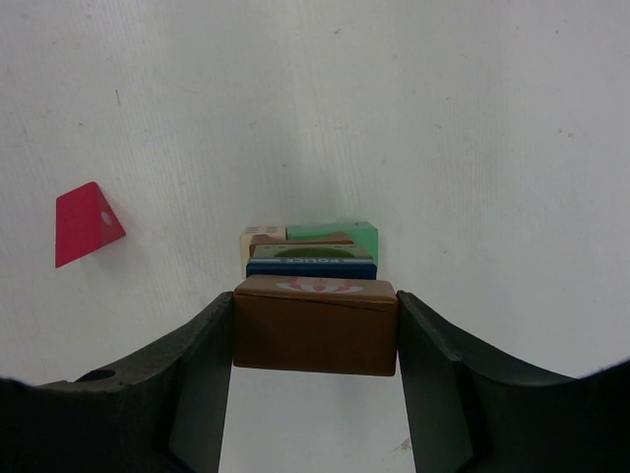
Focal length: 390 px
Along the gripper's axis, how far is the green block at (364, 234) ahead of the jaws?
around 8.3 centimeters

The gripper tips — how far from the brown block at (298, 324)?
around 2.1 centimeters

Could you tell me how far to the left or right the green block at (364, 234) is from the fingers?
right by 2.8 centimeters

